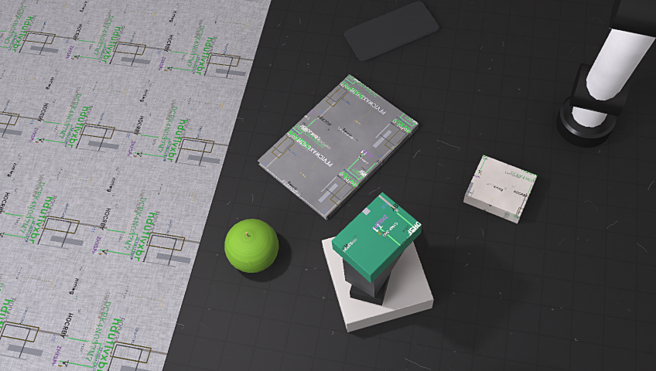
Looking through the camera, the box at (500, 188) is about 106.0 centimetres away.
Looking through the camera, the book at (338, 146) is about 112.6 centimetres away.
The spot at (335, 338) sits 100.2 centimetres from the camera.
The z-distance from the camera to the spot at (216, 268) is 106.1 centimetres.
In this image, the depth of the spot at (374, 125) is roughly 113.9 centimetres.
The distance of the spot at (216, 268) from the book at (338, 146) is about 26.2 centimetres.
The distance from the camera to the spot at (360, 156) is 111.6 centimetres.
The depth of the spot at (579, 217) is 106.0 centimetres.
